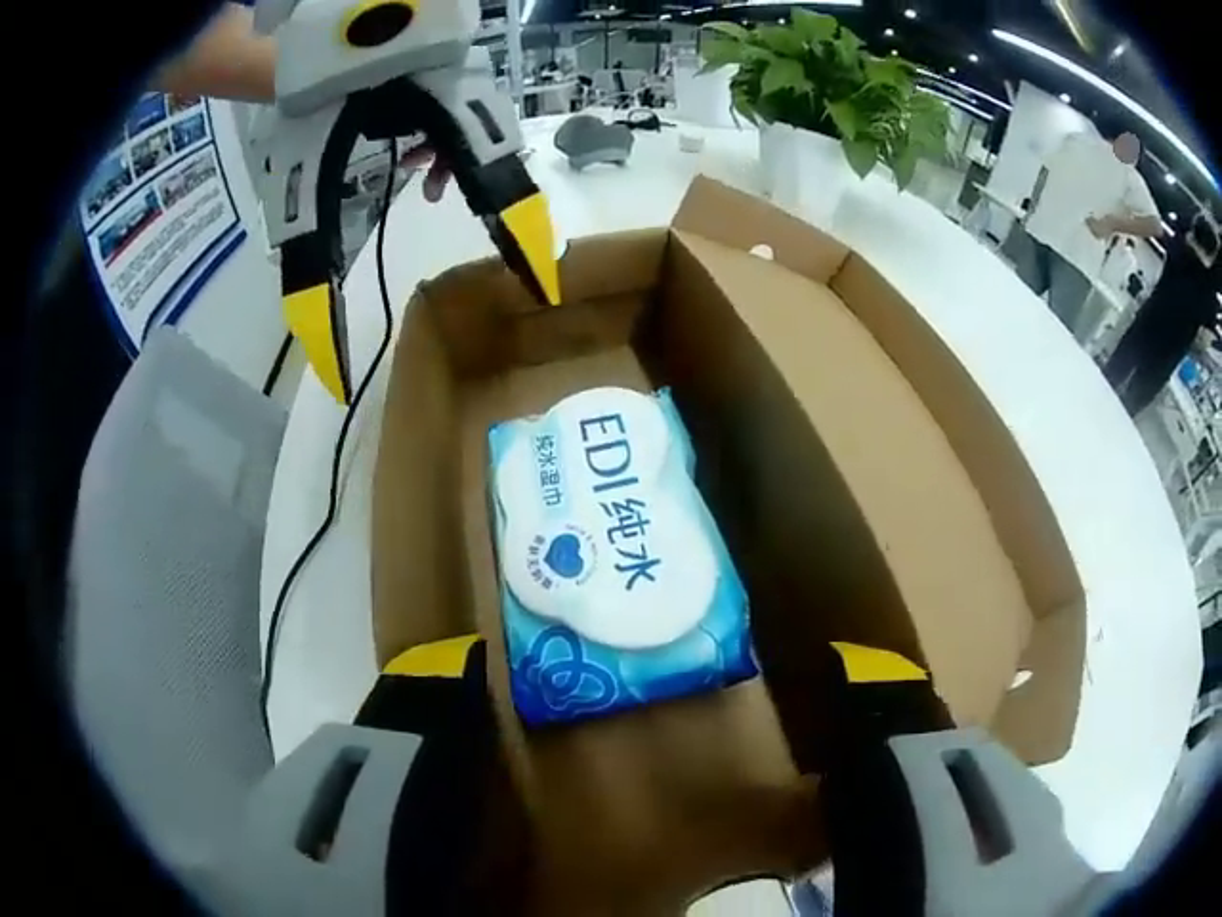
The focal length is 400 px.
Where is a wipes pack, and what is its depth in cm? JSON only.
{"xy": [621, 587], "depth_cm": 12.8}
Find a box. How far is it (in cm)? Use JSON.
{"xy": [881, 507], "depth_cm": 11.8}
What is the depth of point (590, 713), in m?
0.120
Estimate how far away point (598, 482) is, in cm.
14.9
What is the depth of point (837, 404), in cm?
14.6
